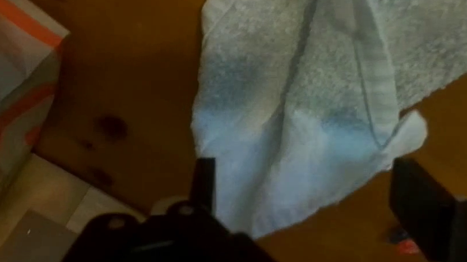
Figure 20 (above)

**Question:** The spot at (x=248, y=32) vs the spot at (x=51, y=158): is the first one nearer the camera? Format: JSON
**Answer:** {"estimate": true}

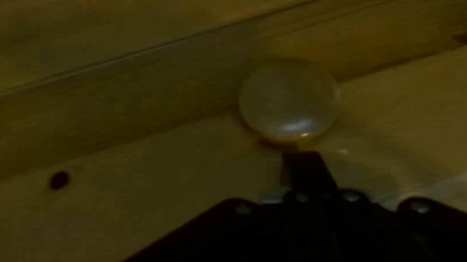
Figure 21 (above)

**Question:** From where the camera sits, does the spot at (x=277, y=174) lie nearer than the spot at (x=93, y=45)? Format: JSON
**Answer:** {"estimate": true}

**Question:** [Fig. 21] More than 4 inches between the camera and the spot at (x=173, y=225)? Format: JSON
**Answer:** {"estimate": true}

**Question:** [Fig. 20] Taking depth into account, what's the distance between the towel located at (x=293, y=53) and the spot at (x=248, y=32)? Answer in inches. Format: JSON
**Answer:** {"estimate_in": 1.1}

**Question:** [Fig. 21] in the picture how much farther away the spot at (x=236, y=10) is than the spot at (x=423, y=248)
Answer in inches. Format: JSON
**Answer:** {"estimate_in": 9.5}

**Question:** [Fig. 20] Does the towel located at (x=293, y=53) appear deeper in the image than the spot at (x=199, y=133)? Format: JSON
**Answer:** {"estimate": false}

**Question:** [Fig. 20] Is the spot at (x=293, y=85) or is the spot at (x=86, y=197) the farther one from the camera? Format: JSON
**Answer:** {"estimate": "spot at (x=86, y=197)"}

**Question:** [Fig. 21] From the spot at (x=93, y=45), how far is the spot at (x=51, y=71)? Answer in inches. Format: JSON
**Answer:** {"estimate_in": 1.5}

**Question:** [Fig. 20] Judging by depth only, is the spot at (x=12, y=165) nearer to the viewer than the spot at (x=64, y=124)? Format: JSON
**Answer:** {"estimate": true}

